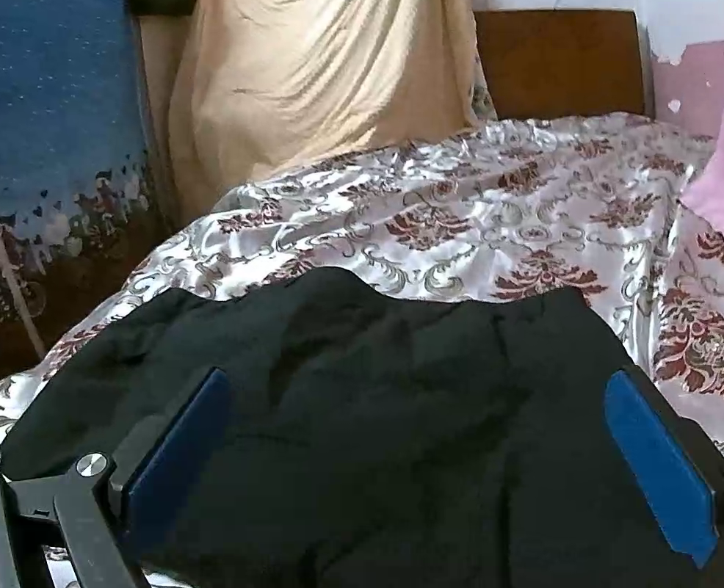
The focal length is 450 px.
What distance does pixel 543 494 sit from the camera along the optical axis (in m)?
0.228

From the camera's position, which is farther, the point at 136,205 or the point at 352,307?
the point at 136,205

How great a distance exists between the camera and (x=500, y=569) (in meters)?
0.199

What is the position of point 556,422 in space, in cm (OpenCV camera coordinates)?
(12.0, 8.5, 26.0)

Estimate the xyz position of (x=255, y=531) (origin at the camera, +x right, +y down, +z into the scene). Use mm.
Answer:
(-64, 137, 229)

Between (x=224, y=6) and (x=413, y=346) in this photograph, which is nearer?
(x=413, y=346)

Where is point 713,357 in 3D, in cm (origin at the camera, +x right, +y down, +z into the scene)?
(34.2, 7.5, 34.5)

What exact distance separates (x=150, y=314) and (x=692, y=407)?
529 millimetres

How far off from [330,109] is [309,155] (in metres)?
0.189

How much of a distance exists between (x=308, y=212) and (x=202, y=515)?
739 mm

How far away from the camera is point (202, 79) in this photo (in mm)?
1431

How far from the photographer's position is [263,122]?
1.399m

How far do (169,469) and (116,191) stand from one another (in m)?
1.357

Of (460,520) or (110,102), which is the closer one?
(460,520)

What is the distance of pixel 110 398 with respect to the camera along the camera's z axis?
0.339m

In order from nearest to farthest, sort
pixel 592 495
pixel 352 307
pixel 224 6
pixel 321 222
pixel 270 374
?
pixel 592 495
pixel 270 374
pixel 352 307
pixel 321 222
pixel 224 6

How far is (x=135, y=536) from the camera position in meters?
0.067

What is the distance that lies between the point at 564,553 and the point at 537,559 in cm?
1.5

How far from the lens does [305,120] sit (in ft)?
4.622

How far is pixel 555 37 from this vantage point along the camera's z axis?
4.861 ft

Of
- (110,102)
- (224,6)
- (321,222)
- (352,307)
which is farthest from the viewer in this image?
(224,6)

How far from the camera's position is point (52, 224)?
3.181 feet

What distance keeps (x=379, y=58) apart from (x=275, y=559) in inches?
60.27
